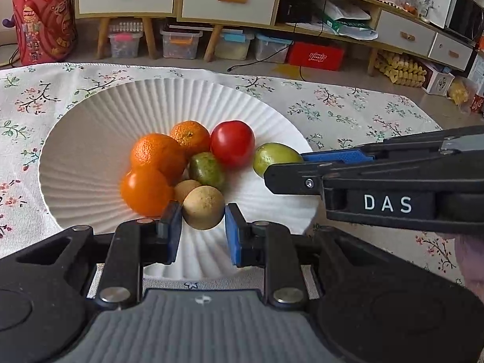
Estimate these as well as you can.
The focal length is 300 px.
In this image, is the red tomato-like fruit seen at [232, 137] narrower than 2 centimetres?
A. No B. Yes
A
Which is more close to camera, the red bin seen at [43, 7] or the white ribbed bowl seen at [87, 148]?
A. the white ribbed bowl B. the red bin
A
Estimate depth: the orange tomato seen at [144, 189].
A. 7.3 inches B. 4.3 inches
A
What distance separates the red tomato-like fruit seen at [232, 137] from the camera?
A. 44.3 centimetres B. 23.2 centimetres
B
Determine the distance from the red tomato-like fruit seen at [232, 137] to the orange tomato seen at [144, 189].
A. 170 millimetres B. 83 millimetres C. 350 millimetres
B
